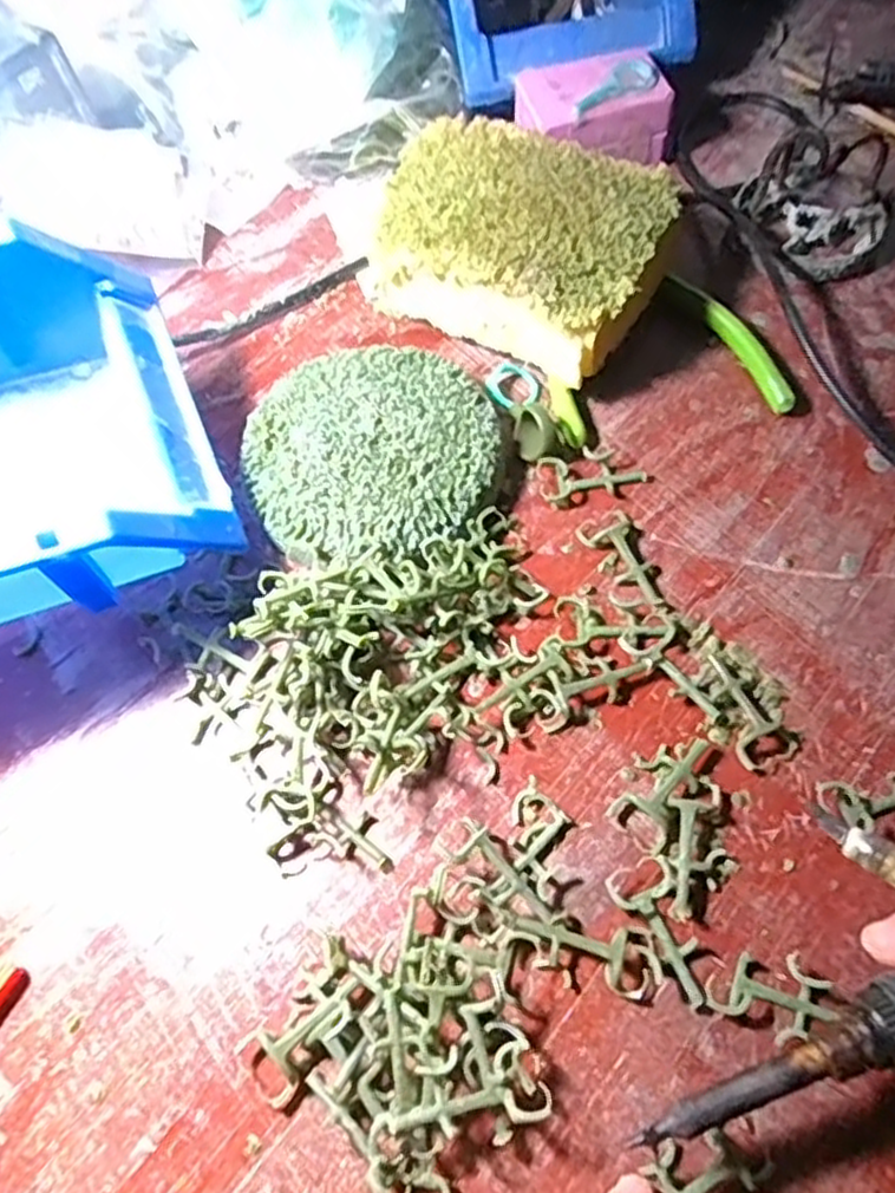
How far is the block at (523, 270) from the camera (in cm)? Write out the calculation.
Opposite edges: (387, 177), (659, 287)
Physical size: about 13.1 cm
Apparent size = sqrt((659 - 387)^2 + (287 - 177)^2) = 293 px
Focal length: about 820 px
Distance from the camera = focal length * physical size / apparent size = 820 * 13.1 / 293 = 36.7 cm
